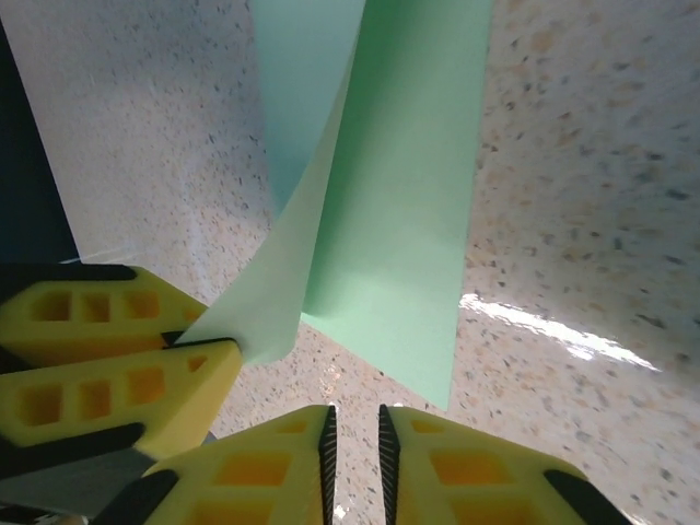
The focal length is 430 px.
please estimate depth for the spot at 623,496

Roughly 4.2 inches

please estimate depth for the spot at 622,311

Roughly 3.7 inches

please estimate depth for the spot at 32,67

Roughly 18.9 inches

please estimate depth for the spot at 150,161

Roughly 11.2 inches

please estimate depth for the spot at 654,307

Roughly 3.5 inches

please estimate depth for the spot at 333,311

Roughly 7.0 inches

